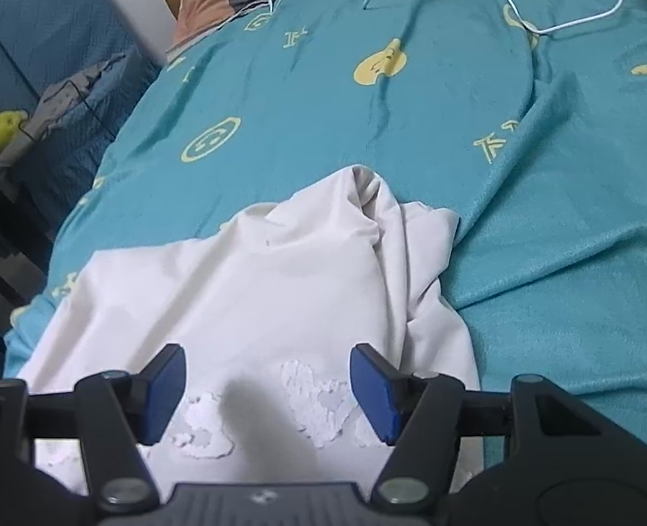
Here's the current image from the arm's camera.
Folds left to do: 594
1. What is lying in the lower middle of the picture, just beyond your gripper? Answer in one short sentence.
It is a crumpled white cloth with flaking patches on it.
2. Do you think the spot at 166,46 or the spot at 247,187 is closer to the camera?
The spot at 247,187
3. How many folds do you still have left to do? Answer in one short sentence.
I have 594 folds left to do.
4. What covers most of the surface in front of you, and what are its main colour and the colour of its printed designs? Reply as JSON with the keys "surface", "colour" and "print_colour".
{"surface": "fabric", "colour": "teal", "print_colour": "yellow"}
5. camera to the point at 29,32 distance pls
1072 millimeters
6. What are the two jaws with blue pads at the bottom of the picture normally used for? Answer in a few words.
Gripping and holding objects
